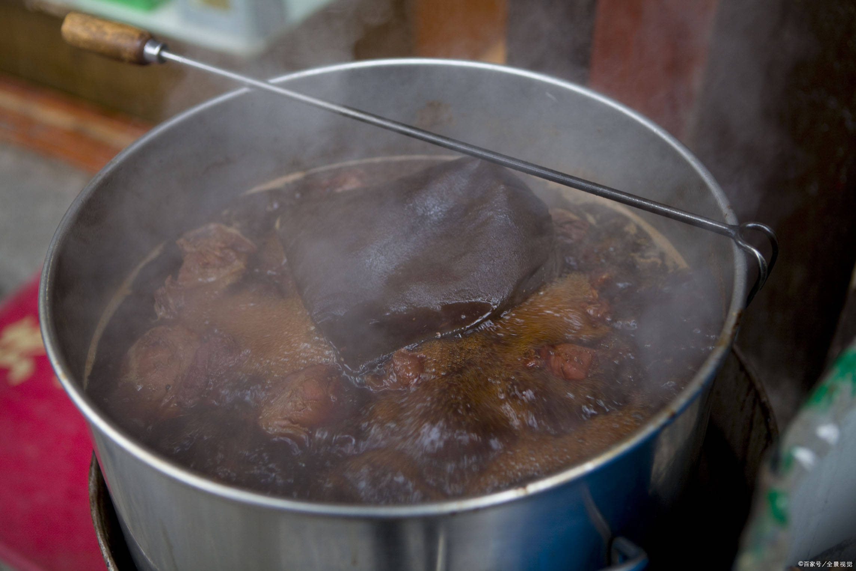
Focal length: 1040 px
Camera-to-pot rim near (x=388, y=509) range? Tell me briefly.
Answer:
Maybe 44.7 cm.
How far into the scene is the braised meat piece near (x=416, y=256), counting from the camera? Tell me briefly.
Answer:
Approximately 59.7 cm.
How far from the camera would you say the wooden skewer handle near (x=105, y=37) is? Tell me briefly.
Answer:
The wooden skewer handle near (x=105, y=37) sits about 63.9 cm away.
